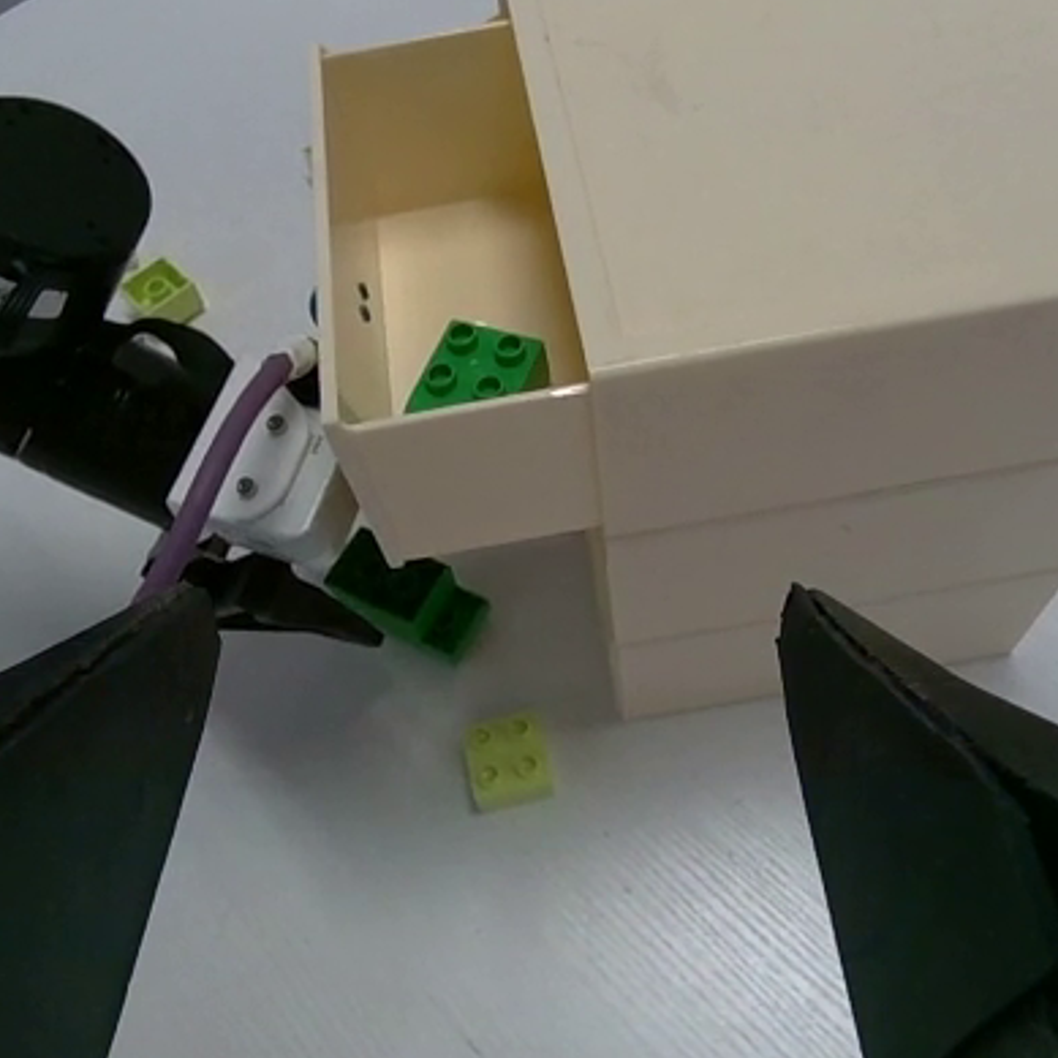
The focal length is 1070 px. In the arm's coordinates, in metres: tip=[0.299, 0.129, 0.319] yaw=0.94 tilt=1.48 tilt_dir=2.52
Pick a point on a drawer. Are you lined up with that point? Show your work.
Drawer: pixel (436, 213)
Going straight down, the gripper lands at: (591, 988)
Gap right in the picture ~ -0.045 m
Gap up in the picture ~ 0.232 m
Picture right, in the arm's axes = (cos(yaw), sin(yaw)) = (cos(0.94), sin(0.94)) = (0.590, 0.808)
Picture up, in the arm's axes = (-sin(yaw), cos(yaw)) = (-0.808, 0.590)
Move = gap right * picture right + gap up * picture up = -0.045 * (0.590, 0.808) + 0.232 * (-0.808, 0.590) = (-0.214, 0.101) m
Goal = tip + move = (0.299, 0.129) + (-0.214, 0.101) = (0.085, 0.230) m
Distance to move = sqrt((-0.214)**2 + 0.101**2) = 0.237 m
Lined up (within 0.02 m)? 0.237 >= 0.02, so no
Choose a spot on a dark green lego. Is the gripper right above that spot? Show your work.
Dark green lego: pixel (417, 602)
Going straight down, the gripper lands at: (591, 988)
Gap right in the picture ~ -0.071 m
Gap up in the picture ~ 0.148 m
Picture right, in the arm's axes = (cos(yaw), sin(yaw)) = (cos(0.94), sin(0.94)) = (0.590, 0.808)
Picture up, in the arm's axes = (-sin(yaw), cos(yaw)) = (-0.808, 0.590)
Move = gap right * picture right + gap up * picture up = -0.071 * (0.590, 0.808) + 0.148 * (-0.808, 0.590) = (-0.161, 0.030) m
Goal = tip + move = (0.299, 0.129) + (-0.161, 0.030) = (0.138, 0.159) m
Distance to move = sqrt((-0.161)**2 + 0.030**2) = 0.164 m
Lined up (within 0.02 m)? 0.164 >= 0.02, so no
